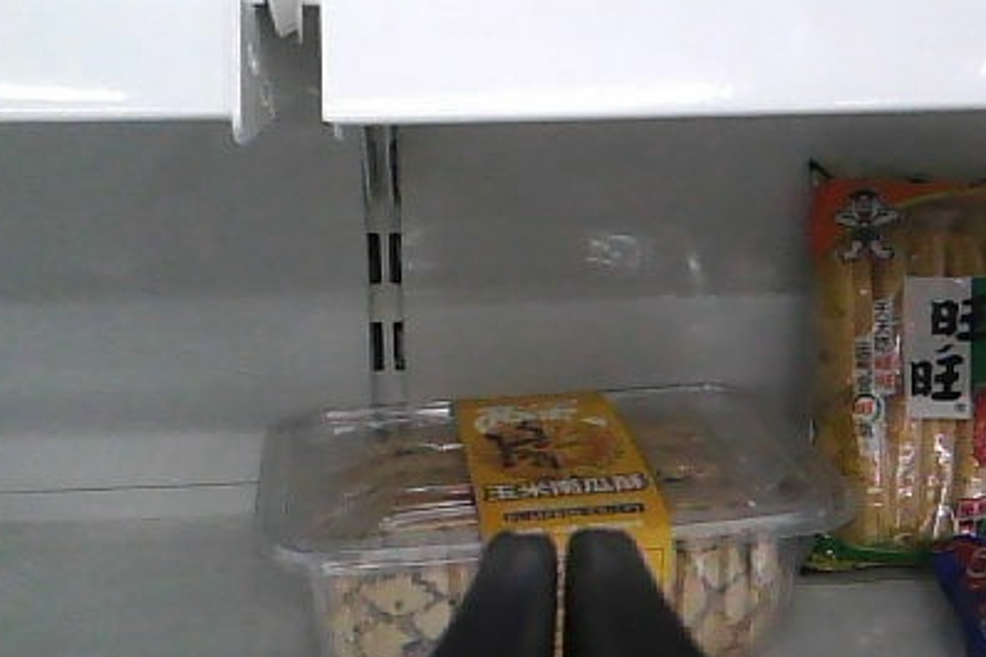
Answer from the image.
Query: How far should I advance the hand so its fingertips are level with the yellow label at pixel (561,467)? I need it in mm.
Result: Estimated 359 millimetres.
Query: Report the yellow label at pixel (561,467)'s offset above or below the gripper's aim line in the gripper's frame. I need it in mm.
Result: Move the gripper 174 millimetres down.
